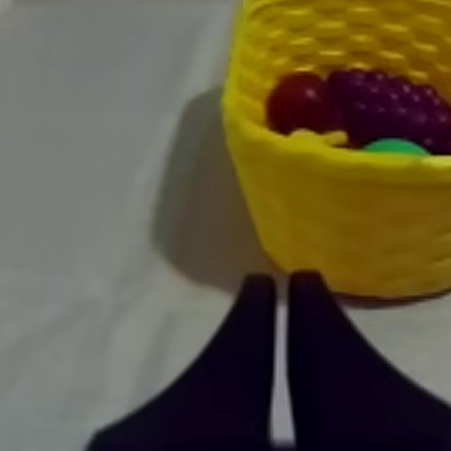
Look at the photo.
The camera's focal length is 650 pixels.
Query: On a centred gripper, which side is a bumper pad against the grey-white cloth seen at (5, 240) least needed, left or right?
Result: right
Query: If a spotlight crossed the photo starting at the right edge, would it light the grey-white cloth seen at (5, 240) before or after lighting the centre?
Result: after
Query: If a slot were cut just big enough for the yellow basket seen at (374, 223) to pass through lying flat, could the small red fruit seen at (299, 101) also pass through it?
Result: yes
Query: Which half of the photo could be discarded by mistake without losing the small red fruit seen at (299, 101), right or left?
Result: left
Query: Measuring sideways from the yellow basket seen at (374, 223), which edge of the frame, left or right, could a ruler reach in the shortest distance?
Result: right
